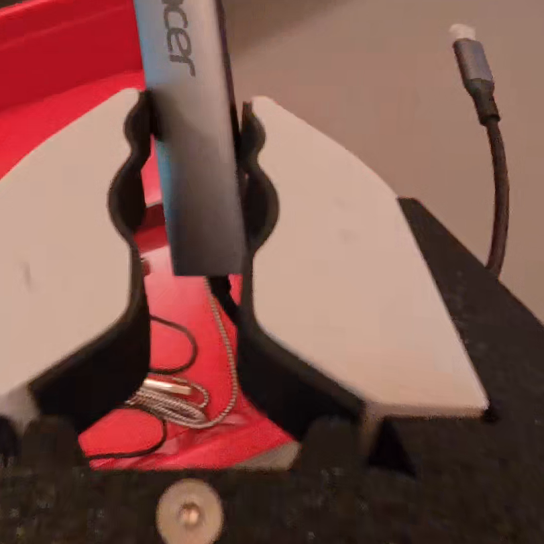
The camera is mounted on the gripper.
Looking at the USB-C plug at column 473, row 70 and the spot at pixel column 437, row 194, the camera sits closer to the USB-C plug at column 473, row 70.
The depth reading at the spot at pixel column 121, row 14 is 329 millimeters.
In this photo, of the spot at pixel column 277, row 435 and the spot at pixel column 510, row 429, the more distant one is the spot at pixel column 277, row 435.
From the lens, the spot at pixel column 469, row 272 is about 86 millimeters away.
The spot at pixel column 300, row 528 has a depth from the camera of 56 millimeters.
